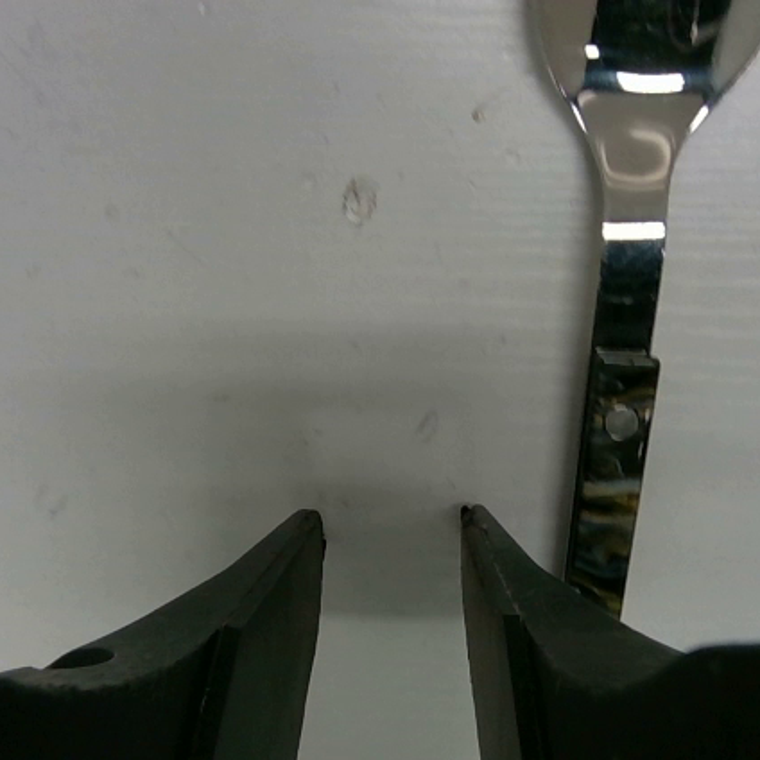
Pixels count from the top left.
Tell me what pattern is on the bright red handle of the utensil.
The handle isn't red; it's dark with brownish streaks.

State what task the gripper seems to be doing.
Possibly reaching to pick up a utensil

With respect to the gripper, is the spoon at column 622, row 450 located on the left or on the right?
Right, judging by the image.

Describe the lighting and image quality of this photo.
The lighting is dim and the image is a bit soft and grainy, with bright glare on the shiny metal.

